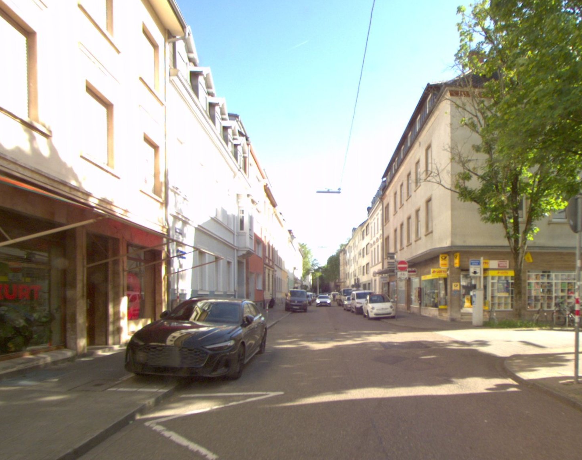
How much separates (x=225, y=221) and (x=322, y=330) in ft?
28.5

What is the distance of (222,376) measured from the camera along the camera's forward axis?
6.02m

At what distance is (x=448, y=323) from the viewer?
54.5ft

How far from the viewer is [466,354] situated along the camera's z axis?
8.94 meters

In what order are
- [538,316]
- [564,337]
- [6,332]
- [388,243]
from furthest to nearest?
[388,243]
[538,316]
[564,337]
[6,332]

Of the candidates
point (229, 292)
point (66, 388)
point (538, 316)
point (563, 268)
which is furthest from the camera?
point (229, 292)

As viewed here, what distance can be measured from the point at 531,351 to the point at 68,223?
38.6 feet

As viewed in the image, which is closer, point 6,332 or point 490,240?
point 6,332

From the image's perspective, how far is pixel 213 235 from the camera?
18.4 meters

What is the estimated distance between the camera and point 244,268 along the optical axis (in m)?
25.4

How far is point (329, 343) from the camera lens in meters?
11.6

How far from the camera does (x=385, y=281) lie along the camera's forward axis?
33649 millimetres

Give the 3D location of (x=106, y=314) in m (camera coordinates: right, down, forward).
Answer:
(-4.54, 2.21, 9.86)

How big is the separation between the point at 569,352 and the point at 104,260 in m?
12.6

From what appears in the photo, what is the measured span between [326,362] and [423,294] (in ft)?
52.9

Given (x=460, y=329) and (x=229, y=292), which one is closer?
(x=460, y=329)

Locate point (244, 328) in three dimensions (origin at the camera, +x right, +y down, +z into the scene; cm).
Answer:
(-90, 203, 756)

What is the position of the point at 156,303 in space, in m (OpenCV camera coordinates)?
(-4.24, 2.47, 12.53)

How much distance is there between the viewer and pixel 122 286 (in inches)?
406

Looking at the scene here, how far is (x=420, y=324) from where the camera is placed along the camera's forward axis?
54.5ft

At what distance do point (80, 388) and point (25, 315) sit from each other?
6.62 feet

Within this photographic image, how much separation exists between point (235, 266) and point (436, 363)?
1633 centimetres
